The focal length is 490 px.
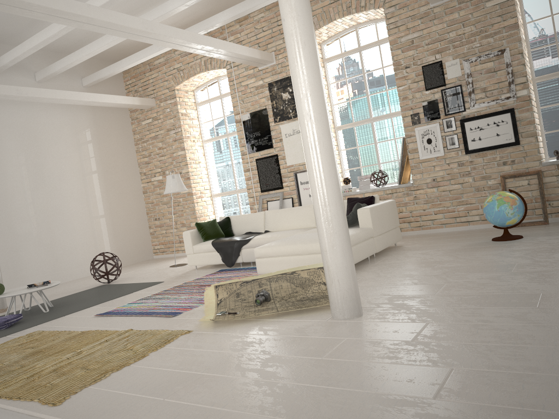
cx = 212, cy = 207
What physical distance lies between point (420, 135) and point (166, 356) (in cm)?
597

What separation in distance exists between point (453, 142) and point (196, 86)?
574 cm

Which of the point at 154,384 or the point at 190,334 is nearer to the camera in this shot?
the point at 154,384

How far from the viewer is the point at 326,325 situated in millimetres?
3671

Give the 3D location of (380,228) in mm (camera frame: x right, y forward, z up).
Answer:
(2218, 6434, -282)

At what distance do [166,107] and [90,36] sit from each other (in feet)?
7.21

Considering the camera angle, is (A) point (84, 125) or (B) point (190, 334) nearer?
(B) point (190, 334)

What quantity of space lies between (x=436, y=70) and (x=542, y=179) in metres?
2.18

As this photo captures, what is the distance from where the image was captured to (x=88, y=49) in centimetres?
877

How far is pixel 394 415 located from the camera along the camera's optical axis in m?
2.13

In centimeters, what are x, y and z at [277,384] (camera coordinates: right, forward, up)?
(36, 271, -99)

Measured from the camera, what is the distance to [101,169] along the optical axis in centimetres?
1086

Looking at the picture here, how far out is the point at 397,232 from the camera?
6.94 metres

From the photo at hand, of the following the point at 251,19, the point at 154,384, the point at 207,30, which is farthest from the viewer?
the point at 251,19

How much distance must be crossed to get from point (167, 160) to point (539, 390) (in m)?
9.51

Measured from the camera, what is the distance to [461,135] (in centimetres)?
740

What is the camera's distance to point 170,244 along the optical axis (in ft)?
37.3

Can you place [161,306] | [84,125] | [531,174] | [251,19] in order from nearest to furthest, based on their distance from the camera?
[161,306], [531,174], [251,19], [84,125]

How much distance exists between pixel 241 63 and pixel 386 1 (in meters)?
2.60

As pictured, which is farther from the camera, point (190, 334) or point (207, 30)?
point (207, 30)

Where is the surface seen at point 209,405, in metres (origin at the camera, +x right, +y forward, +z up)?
(-0.01, 2.59, -1.05)

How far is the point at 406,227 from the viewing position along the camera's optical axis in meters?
8.04

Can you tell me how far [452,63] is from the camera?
7351mm
